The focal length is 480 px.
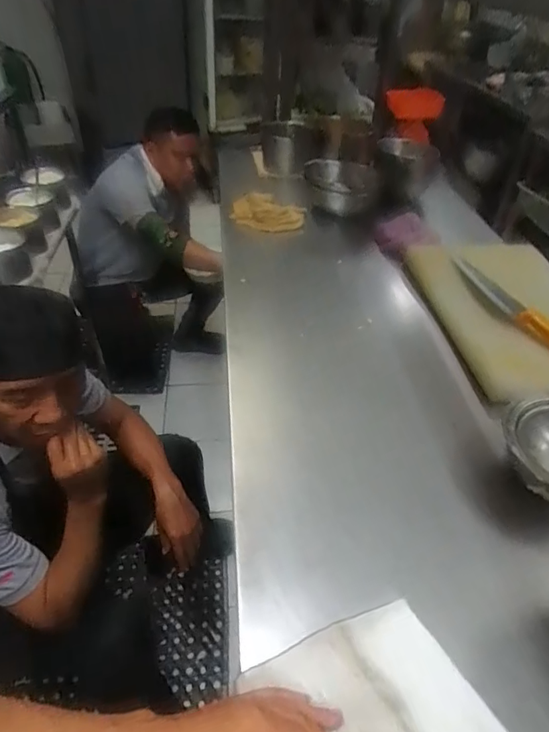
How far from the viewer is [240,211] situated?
1.180 metres

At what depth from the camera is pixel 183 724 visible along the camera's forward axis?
1.292 ft

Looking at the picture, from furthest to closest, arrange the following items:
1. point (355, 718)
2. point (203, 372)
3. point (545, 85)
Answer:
point (545, 85) → point (203, 372) → point (355, 718)

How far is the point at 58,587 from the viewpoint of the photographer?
807 mm

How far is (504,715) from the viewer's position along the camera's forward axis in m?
0.476

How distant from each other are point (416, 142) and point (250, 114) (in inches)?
41.59

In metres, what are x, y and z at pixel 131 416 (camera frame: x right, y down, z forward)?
(-0.323, 0.115, 1.077)

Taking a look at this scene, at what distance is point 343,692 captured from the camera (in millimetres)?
465

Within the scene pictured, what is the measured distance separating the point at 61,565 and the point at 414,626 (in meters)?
0.571

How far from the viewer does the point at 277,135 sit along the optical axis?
4.829 ft

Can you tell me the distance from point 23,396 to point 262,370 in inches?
26.85

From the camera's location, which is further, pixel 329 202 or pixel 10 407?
pixel 329 202

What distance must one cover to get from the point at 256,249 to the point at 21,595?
91.1 centimetres

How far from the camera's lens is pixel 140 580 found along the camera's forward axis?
4.506 feet

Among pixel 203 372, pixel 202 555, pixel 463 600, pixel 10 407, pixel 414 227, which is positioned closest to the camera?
pixel 463 600

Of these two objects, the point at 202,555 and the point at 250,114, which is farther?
the point at 250,114

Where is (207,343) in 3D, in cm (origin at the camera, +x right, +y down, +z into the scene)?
(-28.1, -9.6, 199.4)

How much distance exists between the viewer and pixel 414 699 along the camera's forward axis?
0.462 m

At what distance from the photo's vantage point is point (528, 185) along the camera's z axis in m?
2.217

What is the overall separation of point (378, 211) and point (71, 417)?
37.54 inches

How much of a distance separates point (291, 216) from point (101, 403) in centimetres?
64.2

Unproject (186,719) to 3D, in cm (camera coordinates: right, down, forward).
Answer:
(-7.4, 29.6, 39.9)

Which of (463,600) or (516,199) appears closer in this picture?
(463,600)
